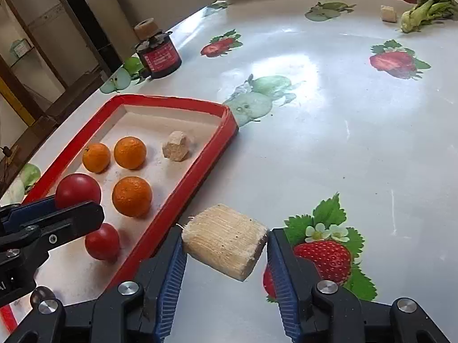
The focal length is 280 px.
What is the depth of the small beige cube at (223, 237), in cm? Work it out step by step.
Real size ≈ 2.6 cm
Edges: (209, 266), (237, 212)
Apparent size = sqrt((237 - 209)^2 + (266 - 212)^2) = 61 px
Distance = focal length * real size / apparent size = 280 * 2.6 / 61 = 11.9 cm
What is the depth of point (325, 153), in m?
0.22
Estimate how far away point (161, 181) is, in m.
0.26
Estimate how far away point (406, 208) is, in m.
0.16
